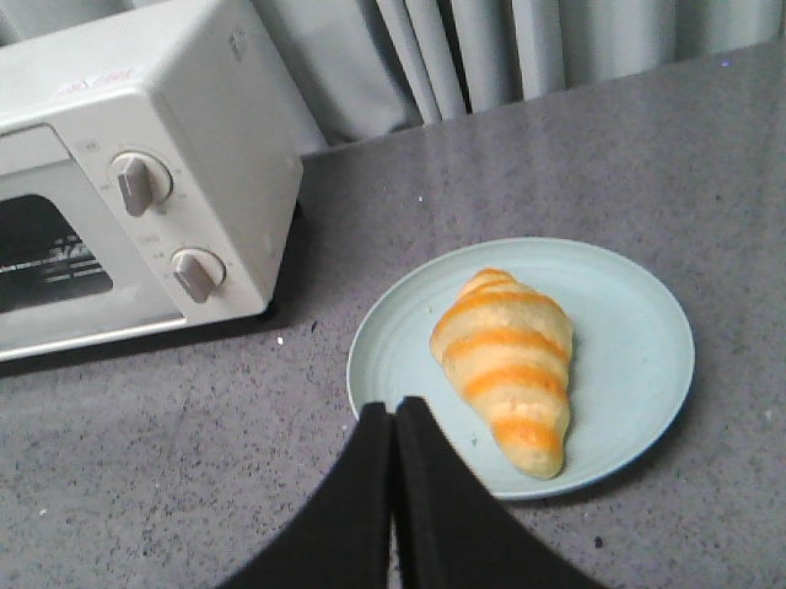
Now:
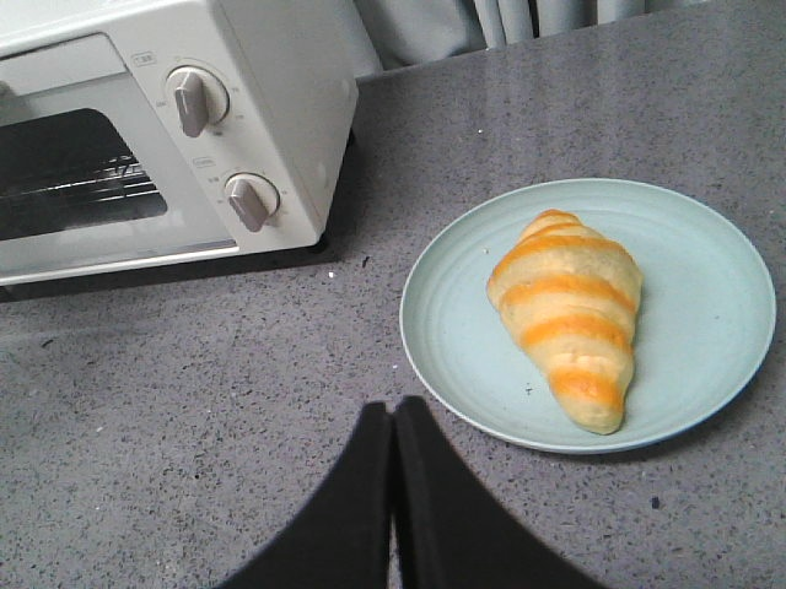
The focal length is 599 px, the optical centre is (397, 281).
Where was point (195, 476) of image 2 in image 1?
[143, 553]
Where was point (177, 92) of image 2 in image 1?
[120, 176]
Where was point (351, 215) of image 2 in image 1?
[300, 282]
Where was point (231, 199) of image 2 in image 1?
[176, 273]
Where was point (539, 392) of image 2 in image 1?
[484, 442]
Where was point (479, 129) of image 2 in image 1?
[419, 197]
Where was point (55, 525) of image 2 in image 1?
out of view
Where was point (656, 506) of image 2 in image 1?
[599, 545]
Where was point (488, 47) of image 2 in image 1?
[424, 123]
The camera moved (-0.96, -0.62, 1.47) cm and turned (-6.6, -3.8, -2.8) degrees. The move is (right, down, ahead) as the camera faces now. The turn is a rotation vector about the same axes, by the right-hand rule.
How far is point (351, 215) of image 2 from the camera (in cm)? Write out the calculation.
Same point in image 1: (300, 282)
Lens distortion: small
Without the rotation = (300, 282) rotated by (6.6, 3.8, 2.8) degrees = (342, 209)
Disparity in x = 342 − 351 = -9 px, too small to triangulate
Depth ≈ 49.5 cm
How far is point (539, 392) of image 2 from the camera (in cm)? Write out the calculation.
Same point in image 1: (484, 442)
Lens distortion: small
Without the rotation = (484, 442) rotated by (6.6, 3.8, 2.8) degrees = (516, 376)
Disparity in x = 516 − 539 = -23 px
Pixels from centre = 516 − 397 = 119 px
Depth = (focal length × move right − pixels from centre × move ahead) ÷ disparity = (599 × (-0.96) − 119 × 1.47) ÷ (-23) = (-575.04 − 174.93) ÷ (-23) = -749.97 ÷ (-23) = 32.6 cm
